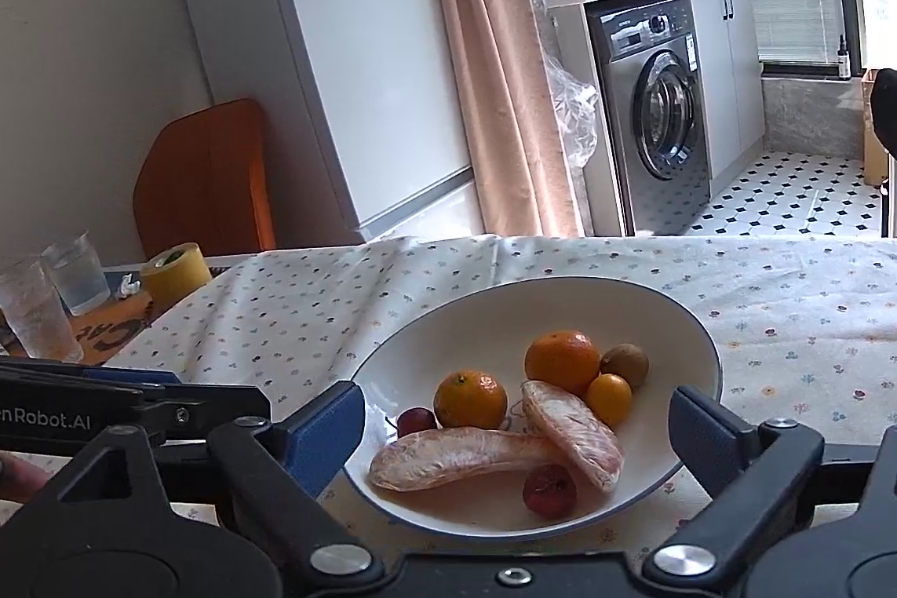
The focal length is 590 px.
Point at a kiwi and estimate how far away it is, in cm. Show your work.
Position in the image: (625, 362)
Edge pixels: (604, 352), (648, 372)
Span in the image = sqrt((648 - 604)^2 + (372 - 352)^2) = 48 px
Physical span: about 2.7 cm
Depth = focal length * physical span / span in the image = 590 * 2.7 / 48 = 33.2 cm
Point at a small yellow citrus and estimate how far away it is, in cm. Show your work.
Position in the image: (608, 398)
Edge pixels: (592, 381), (628, 416)
Span in the image = sqrt((628 - 592)^2 + (416 - 381)^2) = 50 px
Physical span: about 2.7 cm
Depth = focal length * physical span / span in the image = 590 * 2.7 / 50 = 31.9 cm
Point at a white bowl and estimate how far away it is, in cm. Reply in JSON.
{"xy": [700, 352], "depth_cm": 29.7}
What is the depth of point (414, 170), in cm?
122.4
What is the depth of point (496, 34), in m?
1.258
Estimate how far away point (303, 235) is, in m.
1.253
